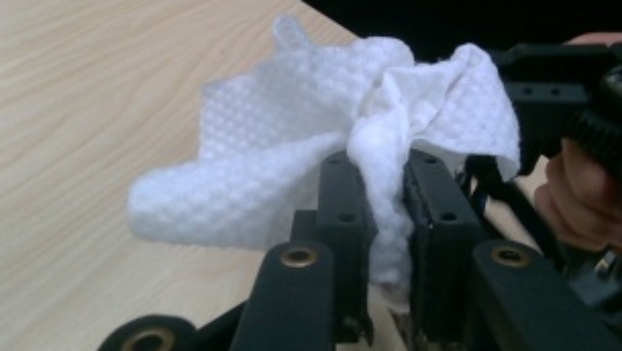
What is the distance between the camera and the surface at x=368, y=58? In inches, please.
The z-distance from the camera to the surface at x=368, y=58 is 4.3 inches.
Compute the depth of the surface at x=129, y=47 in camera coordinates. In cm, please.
The surface at x=129, y=47 appears at a camera distance of 33.0 centimeters.
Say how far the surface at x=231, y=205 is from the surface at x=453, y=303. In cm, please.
The actual distance between the surface at x=231, y=205 and the surface at x=453, y=303 is close to 5.5 centimeters.
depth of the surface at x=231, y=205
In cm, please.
From the lens, the surface at x=231, y=205 is about 10.6 centimeters away.
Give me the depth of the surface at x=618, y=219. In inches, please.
The surface at x=618, y=219 has a depth from the camera of 7.1 inches.
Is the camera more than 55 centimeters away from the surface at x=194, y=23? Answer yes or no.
No
